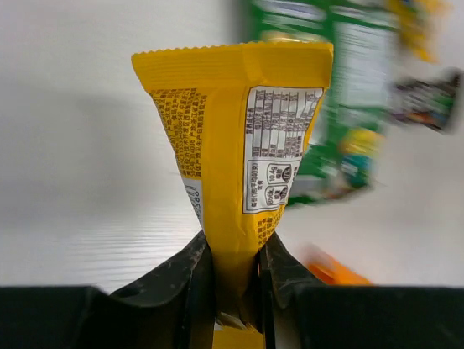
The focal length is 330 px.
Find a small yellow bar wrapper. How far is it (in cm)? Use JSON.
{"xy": [233, 134], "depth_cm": 9.3}
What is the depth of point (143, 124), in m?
0.202
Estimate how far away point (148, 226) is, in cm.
21.5
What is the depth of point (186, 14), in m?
0.201
